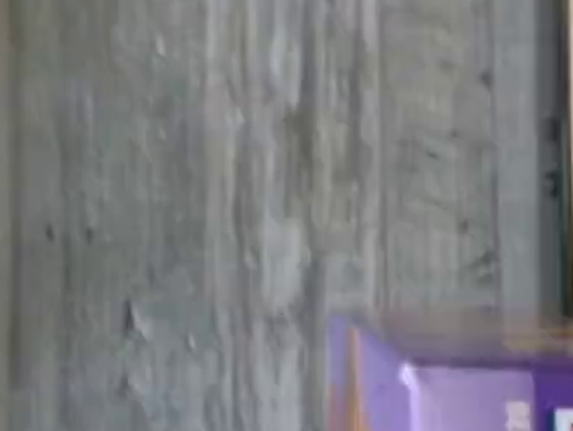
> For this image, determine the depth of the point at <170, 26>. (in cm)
44.4 centimeters
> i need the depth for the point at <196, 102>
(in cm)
44.0 centimeters
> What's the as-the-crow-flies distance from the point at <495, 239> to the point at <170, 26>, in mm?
164 millimeters
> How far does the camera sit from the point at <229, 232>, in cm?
43.5 centimeters
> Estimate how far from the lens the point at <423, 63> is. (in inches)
17.3 inches
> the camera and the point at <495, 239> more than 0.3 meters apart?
Yep
